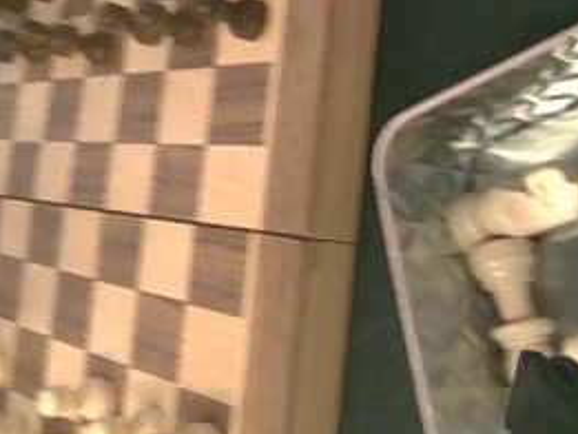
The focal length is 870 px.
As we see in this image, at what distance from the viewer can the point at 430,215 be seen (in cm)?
24.0

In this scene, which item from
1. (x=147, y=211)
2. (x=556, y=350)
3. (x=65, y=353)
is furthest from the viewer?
(x=65, y=353)

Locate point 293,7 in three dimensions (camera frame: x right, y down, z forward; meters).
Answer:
(0.002, -0.072, 0.293)

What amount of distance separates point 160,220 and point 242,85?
0.065 meters

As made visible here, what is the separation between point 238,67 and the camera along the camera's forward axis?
12.24 inches

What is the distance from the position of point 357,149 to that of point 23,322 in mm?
193

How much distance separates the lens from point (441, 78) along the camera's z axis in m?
0.279

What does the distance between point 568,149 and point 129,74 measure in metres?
0.187

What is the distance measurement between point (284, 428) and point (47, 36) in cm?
21.5

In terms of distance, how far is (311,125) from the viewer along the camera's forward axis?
0.927 ft

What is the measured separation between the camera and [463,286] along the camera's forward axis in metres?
0.241

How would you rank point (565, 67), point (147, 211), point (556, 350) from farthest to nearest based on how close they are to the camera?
point (147, 211) > point (556, 350) > point (565, 67)

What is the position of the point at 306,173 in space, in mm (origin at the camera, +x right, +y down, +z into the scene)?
(5, -14, 282)

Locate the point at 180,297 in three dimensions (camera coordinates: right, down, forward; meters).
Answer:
(-0.040, 0.029, 0.322)

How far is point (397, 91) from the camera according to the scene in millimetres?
291

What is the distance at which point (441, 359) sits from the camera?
224mm

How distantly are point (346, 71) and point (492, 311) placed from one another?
0.092 metres

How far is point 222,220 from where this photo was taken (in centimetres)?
30.8

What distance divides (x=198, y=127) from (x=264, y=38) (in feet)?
0.145

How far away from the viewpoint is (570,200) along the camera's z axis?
0.752ft

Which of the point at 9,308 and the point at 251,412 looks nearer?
the point at 251,412
